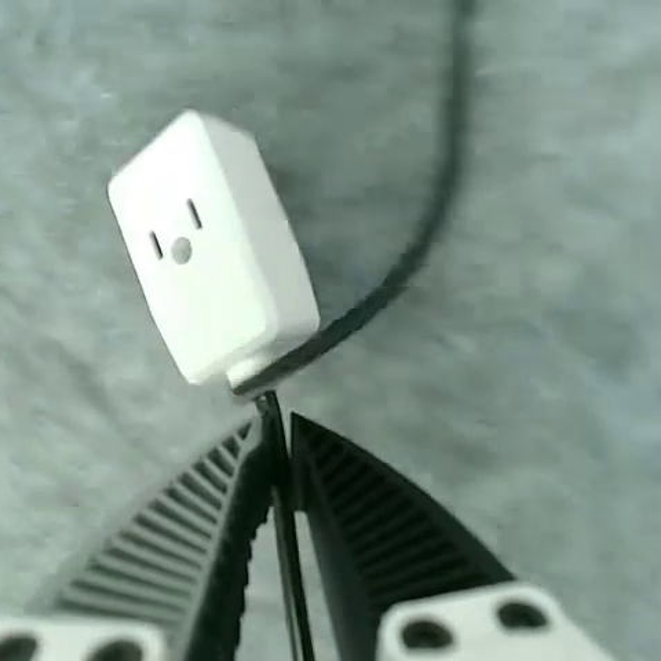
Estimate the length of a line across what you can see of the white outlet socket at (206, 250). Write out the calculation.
True size ~ 3.4 cm
Edge pixels: (139, 279), (287, 217)
Apparent size = sqrt((287 - 139)**2 + (279 - 217)**2) = 160 px
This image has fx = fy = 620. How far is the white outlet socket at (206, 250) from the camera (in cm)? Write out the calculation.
Distance = focal length * true size / apparent size = 620 * 3.4 / 160 = 13.2 cm
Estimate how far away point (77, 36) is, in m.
0.15
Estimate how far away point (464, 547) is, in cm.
8.8
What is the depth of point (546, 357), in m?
0.15
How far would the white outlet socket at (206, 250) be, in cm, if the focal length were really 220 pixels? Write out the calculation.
Distance = focal length * true size / apparent size = 220 * 3.4 / 160 = 4.7 cm
